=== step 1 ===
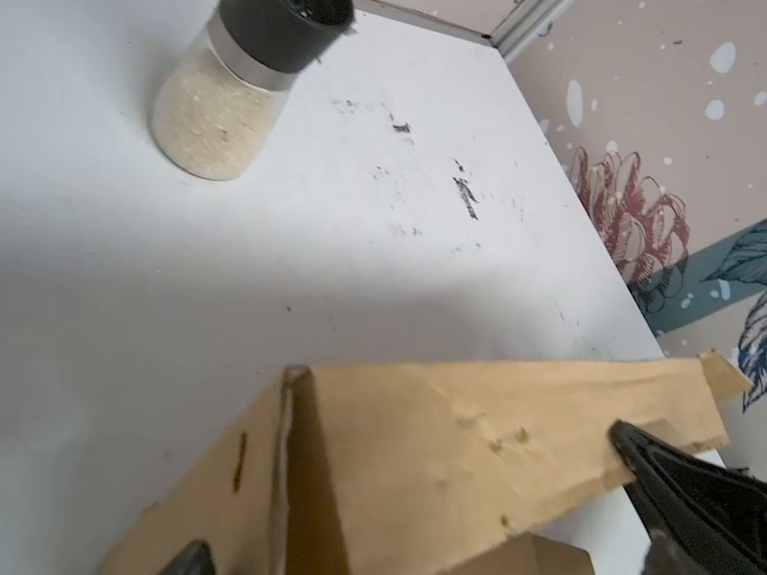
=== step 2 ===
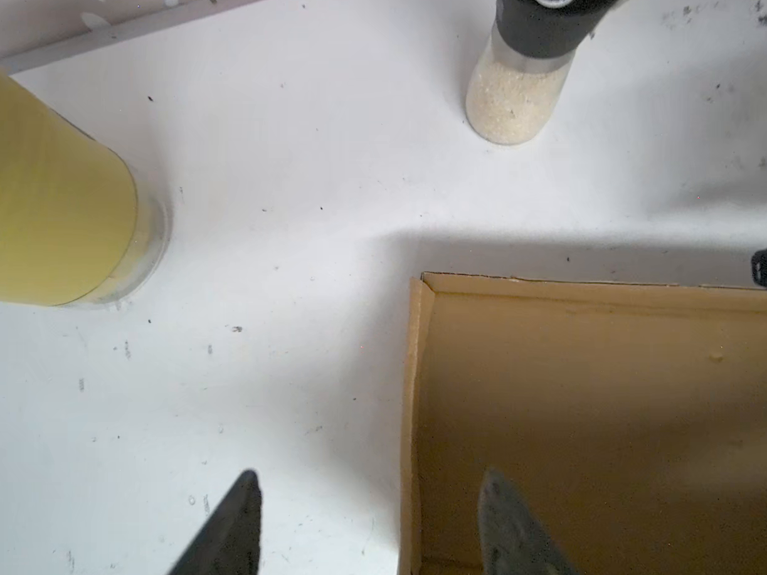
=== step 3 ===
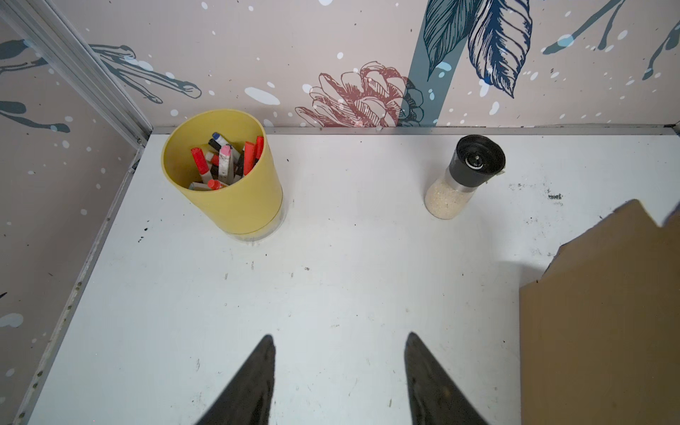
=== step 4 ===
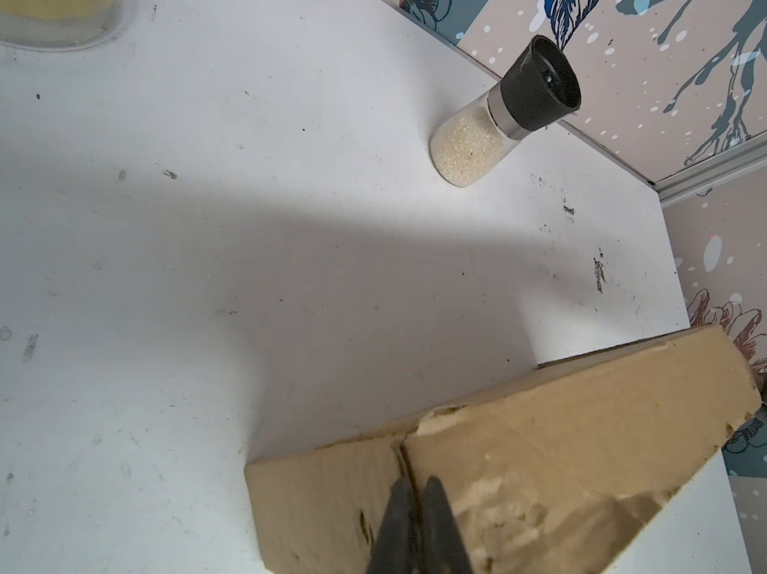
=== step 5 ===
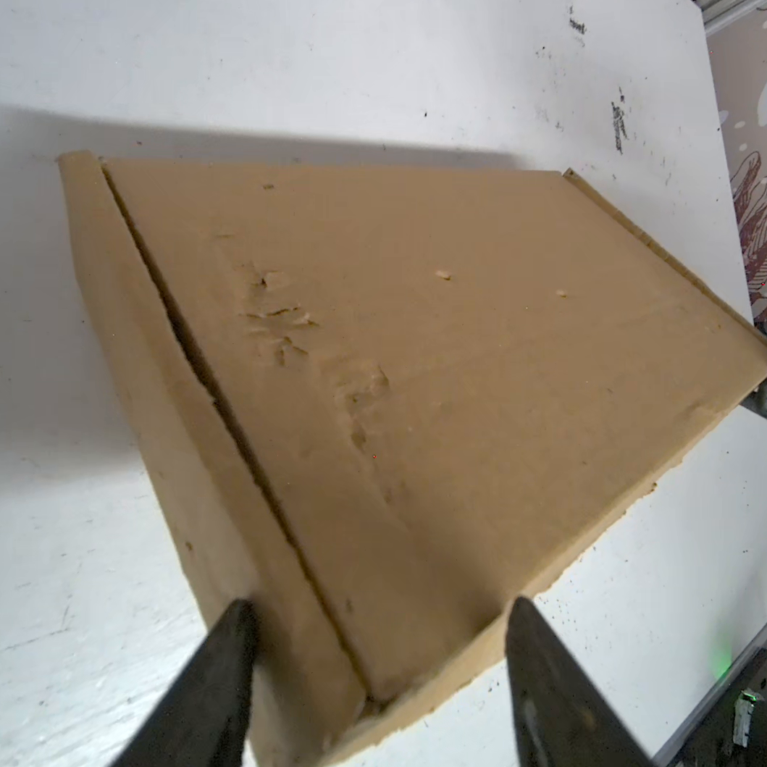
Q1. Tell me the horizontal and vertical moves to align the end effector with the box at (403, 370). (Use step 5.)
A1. Right by 8 mm; up by 17 mm.

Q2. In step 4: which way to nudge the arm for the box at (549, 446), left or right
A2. Right.

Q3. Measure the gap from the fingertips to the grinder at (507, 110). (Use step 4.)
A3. ~293 mm.

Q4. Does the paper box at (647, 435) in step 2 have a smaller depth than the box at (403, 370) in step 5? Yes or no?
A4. No.

